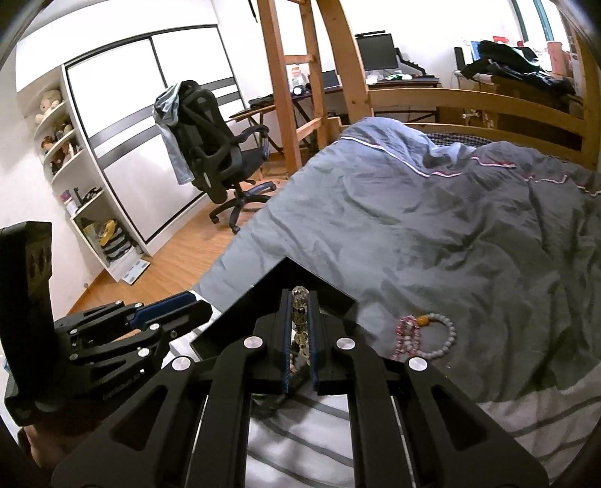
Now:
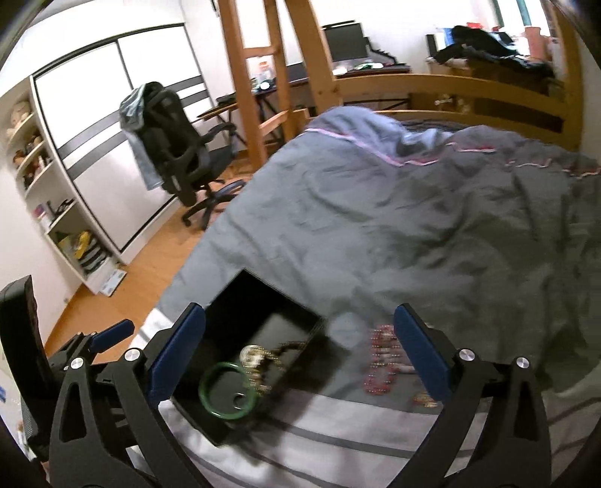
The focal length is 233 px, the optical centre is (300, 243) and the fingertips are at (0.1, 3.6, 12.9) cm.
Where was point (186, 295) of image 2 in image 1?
[224, 280]
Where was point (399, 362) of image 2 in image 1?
[419, 349]
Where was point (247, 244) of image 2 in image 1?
[286, 237]
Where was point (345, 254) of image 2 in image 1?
[375, 252]
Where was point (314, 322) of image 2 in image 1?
[348, 308]
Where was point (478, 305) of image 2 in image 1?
[491, 304]
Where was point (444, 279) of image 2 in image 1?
[462, 279]
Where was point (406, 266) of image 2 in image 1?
[429, 266]
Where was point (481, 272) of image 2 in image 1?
[495, 275]
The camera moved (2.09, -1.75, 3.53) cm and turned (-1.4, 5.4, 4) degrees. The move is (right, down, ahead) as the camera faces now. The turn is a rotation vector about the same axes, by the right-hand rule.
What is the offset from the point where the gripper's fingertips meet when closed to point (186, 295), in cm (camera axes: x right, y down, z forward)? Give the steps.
Match in image 1: (224, 280)
Lens distortion: too large to triangulate
Depth by eye ≈ 31.0 cm
Right of the camera ≈ -17.0 cm
Down from the camera ≈ 7.9 cm
From the fingertips = (right, down, depth) − fingertips = (-17.0, 7.9, 31.0) − (0.1, 3.6, 12.9) = (-17.1, 4.3, 18.1) cm
Would closing now pinch that exact spot? no
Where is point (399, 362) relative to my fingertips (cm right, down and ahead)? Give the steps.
Match in image 1: (419, 349)
Lens distortion: too large to triangulate
Depth by eye ≈ 21.4 cm
Right of the camera ≈ 10.8 cm
Down from the camera ≈ 13.1 cm
From the fingertips = (right, down, depth) − fingertips = (10.8, 13.1, 21.4) − (0.1, 3.6, 12.9) = (10.7, 9.5, 8.5) cm
Would closing now pinch that exact spot? no
